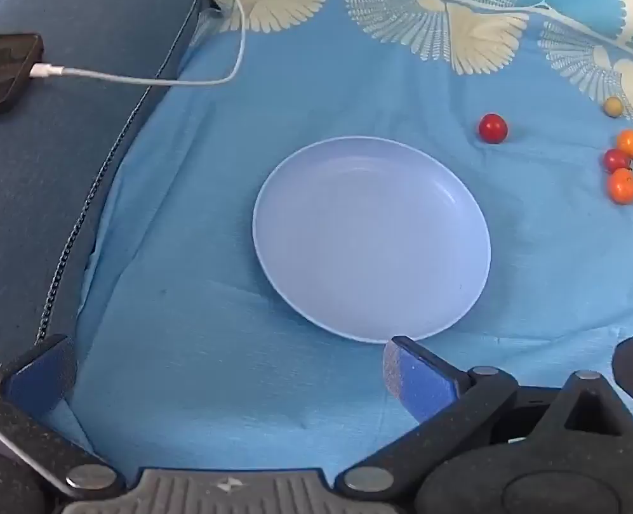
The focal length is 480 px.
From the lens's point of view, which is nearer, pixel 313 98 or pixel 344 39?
pixel 313 98

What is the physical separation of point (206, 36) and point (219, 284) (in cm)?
34.1

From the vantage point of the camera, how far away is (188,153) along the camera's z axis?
42.4cm

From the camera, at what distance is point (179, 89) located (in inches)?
17.79

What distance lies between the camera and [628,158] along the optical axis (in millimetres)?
447

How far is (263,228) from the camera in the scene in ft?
1.198

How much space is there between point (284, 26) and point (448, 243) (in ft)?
1.140

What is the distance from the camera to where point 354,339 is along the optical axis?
0.341 meters

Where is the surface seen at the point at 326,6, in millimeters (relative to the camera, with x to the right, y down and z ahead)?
(24, -331, 570)

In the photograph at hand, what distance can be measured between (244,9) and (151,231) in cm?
35.4

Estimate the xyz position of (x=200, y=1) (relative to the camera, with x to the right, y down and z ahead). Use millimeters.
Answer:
(-138, -326, 526)

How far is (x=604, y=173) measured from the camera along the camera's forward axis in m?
0.457

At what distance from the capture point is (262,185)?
0.408m

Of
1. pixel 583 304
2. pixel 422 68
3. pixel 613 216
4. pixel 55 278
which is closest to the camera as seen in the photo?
pixel 55 278

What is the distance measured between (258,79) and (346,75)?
98 mm

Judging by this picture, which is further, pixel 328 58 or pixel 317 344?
pixel 328 58

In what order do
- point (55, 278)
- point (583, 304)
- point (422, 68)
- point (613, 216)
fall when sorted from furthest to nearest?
1. point (422, 68)
2. point (613, 216)
3. point (583, 304)
4. point (55, 278)

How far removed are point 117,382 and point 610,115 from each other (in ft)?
2.047

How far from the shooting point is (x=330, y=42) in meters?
0.529

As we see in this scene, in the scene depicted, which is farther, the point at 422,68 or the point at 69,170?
the point at 422,68

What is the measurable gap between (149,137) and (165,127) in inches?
0.79

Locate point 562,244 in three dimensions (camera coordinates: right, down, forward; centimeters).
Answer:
(23.6, -0.8, 40.5)

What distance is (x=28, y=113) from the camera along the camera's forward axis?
0.856 feet
